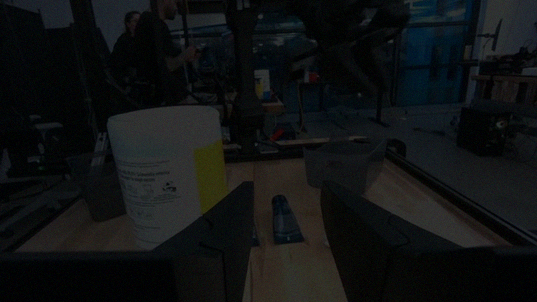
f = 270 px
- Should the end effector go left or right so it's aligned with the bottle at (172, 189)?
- Relative to the gripper, the bottle at (172, 189) is on the left.
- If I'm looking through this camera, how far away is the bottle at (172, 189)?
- The bottle at (172, 189) sits 24.1 centimeters from the camera.
